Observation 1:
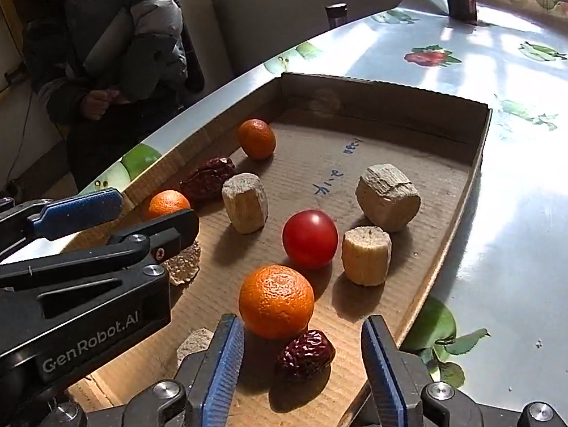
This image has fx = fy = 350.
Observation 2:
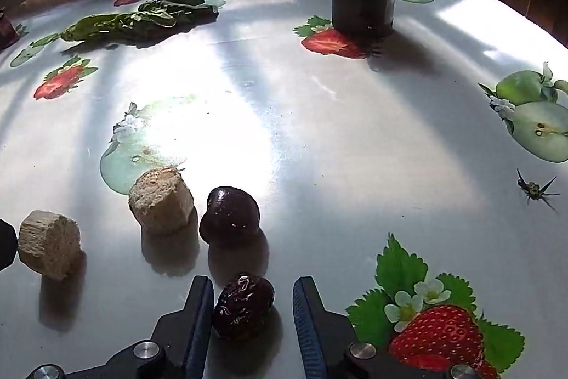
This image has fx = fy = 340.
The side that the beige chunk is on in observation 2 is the left.
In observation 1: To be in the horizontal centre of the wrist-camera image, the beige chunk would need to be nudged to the left.
